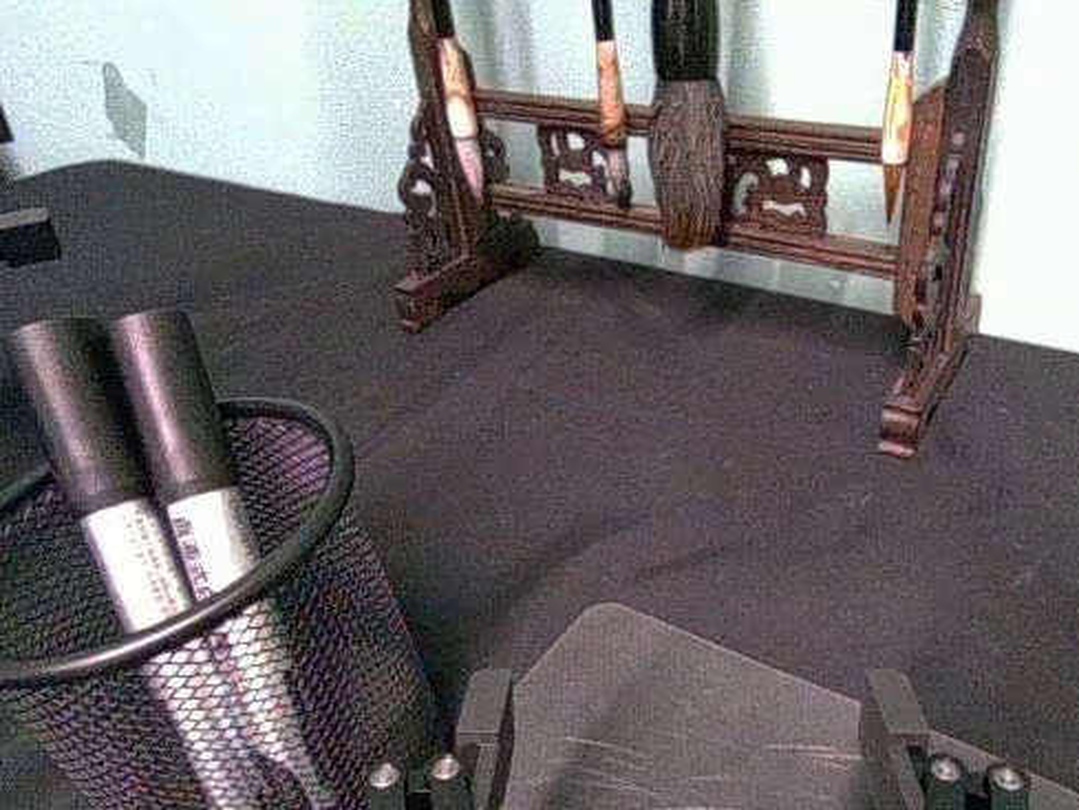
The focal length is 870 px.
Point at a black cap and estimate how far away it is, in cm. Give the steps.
Location: (155, 345)
Edges: (147, 313), (199, 493)
Size in pixels = sqrt((199 - 147)**2 + (493 - 313)**2) = 187 px
Real size ~ 4.4 cm
Distance from the camera = focal length * real size / size in pixels = 870 * 4.4 / 187 = 20.5 cm
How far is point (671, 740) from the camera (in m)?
0.237
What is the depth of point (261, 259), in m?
0.538
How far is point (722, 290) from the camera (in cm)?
44.8
